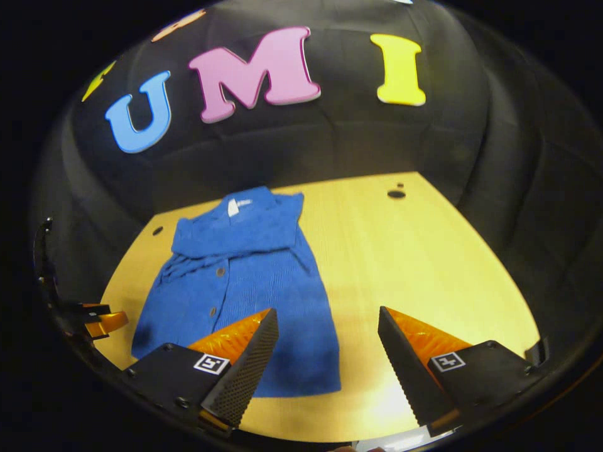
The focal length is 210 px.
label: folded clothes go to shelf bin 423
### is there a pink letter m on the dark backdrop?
yes, there's a pink m on the dark backdrop.

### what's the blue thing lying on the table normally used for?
it's clothing, so it's normally worn on the body.

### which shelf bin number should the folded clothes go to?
bin 423

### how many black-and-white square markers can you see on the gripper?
two

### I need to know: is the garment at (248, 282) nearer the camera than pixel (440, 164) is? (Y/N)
Y

